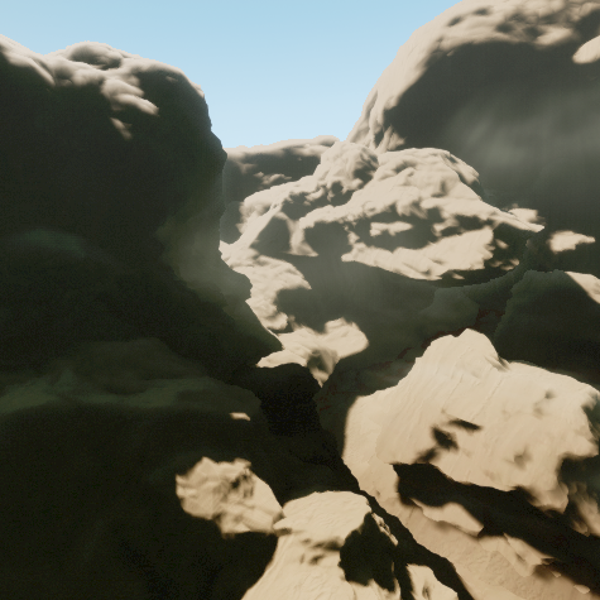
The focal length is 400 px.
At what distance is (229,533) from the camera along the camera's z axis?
613 inches

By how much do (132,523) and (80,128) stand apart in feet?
84.0

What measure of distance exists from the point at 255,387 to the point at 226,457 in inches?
409

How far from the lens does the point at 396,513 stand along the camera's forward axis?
92.5 ft

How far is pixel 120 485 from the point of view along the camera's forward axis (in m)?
17.2

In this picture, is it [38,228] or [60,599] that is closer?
[60,599]

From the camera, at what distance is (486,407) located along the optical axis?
1172 inches

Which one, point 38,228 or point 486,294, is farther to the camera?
point 486,294

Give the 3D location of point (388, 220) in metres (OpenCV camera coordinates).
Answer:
(11.23, -9.86, 51.34)

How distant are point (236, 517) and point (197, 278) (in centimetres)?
2082

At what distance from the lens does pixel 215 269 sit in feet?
116

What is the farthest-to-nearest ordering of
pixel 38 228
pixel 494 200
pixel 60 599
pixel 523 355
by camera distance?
pixel 494 200
pixel 523 355
pixel 38 228
pixel 60 599

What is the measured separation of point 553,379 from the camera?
32.9 m

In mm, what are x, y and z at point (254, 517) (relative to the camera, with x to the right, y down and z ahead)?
(-1853, 8965, 16080)

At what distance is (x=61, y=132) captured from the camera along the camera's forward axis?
29371 millimetres

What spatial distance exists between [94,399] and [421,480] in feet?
76.3

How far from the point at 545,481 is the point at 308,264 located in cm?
4017

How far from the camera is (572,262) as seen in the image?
65.5 meters

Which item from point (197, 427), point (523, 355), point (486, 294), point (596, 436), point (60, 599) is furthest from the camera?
point (486, 294)

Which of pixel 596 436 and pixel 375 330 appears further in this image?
pixel 375 330

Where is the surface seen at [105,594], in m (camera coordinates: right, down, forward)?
(-7.17, 10.90, 14.45)

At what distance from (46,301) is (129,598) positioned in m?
16.0

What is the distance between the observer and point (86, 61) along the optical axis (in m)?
35.2
